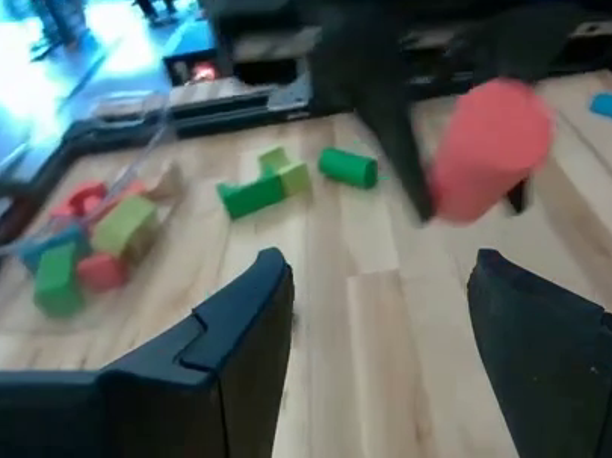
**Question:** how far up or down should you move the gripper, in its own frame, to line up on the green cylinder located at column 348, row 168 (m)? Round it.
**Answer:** down: 0.09

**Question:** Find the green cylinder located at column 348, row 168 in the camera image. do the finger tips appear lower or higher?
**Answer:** lower

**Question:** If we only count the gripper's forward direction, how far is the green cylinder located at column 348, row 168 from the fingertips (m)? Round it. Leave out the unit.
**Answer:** 0.38

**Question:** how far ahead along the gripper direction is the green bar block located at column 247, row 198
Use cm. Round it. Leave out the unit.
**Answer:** 36

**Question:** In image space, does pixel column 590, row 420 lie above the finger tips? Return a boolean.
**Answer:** false

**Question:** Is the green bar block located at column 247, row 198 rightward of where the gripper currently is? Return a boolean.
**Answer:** false

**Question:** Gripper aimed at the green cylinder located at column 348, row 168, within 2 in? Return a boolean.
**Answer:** false

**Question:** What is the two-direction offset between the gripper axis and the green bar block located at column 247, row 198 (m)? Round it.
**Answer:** left: 0.10, then down: 0.12

